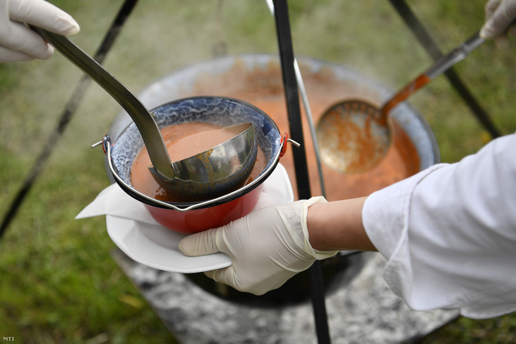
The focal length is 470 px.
depth at the white plate: 545 millimetres
object width the white latex glove at (261, 246): 91 millimetres
the metal ladle at (166, 172) width estimate: 107 millimetres
depth to the metal ladle at (166, 172): 480 millimetres
